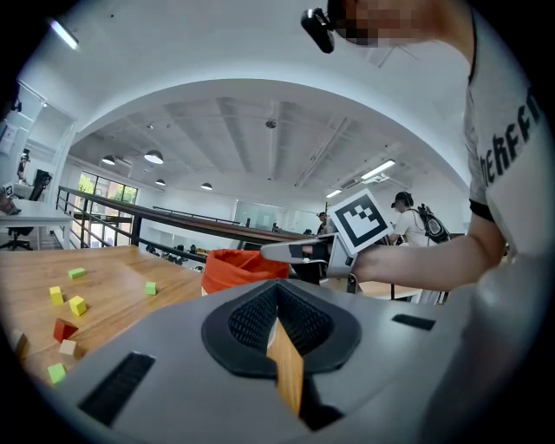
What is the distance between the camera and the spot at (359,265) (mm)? About 147mm.
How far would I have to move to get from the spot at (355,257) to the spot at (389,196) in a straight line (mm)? About 5278mm.
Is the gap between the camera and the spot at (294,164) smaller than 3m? No.
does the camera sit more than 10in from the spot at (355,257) No.
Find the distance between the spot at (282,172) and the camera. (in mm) About 4964mm.
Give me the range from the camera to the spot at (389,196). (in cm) About 364.6cm.
